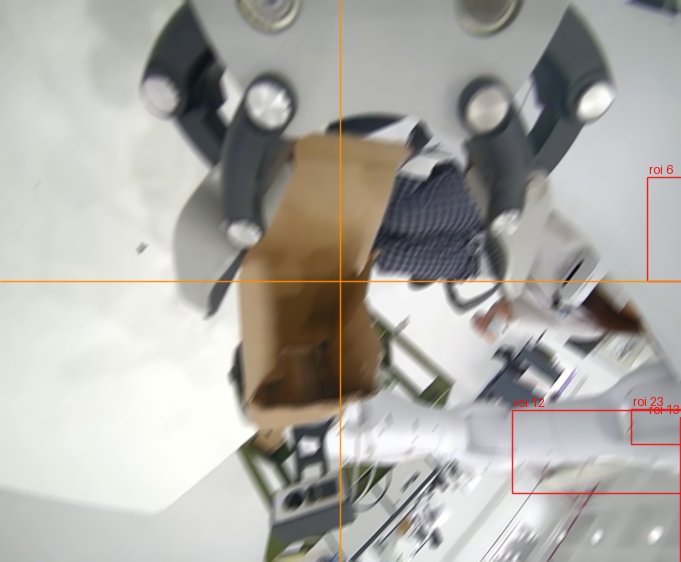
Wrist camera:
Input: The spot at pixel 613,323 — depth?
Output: Around 66.6 centimetres.
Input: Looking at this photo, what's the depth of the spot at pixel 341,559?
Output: Depth: 134.2 centimetres.
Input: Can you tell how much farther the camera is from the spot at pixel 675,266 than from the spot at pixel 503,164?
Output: About 13.0 centimetres further away.
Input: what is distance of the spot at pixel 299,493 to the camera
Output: Looks like 23.4 centimetres.
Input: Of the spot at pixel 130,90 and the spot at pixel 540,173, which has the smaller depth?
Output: The spot at pixel 540,173 is in front.
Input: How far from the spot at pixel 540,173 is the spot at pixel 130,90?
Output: Looks like 33.1 centimetres.
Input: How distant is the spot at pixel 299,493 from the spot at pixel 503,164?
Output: The distance is about 27.8 centimetres.
